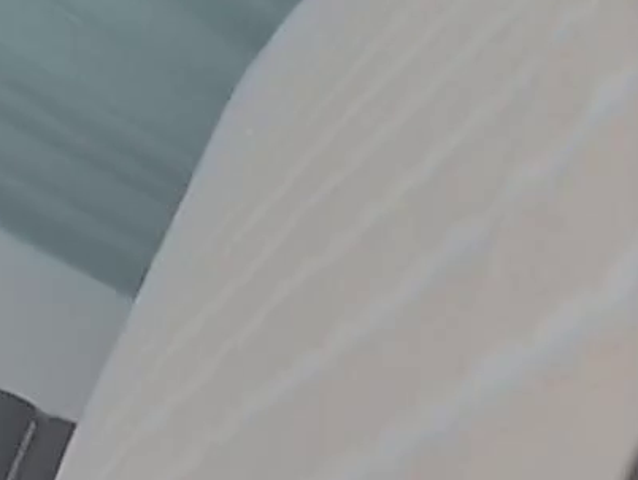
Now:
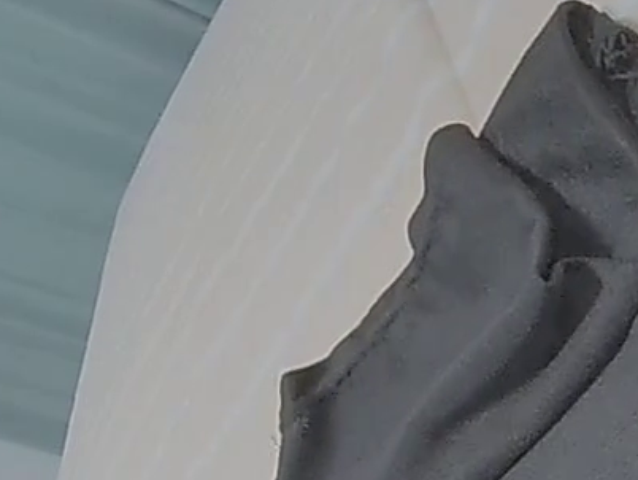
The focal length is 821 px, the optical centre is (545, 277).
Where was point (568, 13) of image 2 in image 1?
out of view
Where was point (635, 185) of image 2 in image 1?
out of view
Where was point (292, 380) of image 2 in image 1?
out of view
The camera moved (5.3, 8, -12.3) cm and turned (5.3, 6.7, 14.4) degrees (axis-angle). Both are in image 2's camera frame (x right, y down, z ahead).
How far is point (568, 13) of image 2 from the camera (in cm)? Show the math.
Same point in image 1: out of view, so can't triangulate
Depth by eye ≈ 23.3 cm
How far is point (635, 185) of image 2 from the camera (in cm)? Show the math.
Same point in image 1: out of view, so can't triangulate
Depth by eye ≈ 19.5 cm
